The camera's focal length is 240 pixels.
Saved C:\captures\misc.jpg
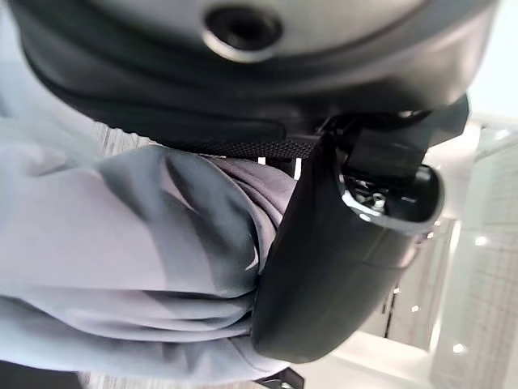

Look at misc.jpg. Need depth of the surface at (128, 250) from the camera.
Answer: 8.8 cm
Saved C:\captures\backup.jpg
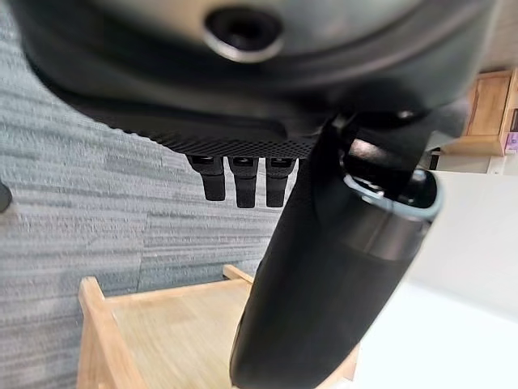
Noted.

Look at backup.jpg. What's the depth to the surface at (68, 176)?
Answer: 48.1 cm
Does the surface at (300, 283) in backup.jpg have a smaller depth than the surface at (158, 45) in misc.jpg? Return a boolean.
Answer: False
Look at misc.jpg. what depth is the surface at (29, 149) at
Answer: 10.0 cm
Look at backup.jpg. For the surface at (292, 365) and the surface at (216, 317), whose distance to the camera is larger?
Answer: The surface at (216, 317)
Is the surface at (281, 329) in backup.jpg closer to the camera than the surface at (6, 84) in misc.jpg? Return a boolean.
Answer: True
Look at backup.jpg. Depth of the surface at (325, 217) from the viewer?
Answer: 6.4 cm
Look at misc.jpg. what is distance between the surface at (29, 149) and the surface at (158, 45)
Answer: 9.2 cm
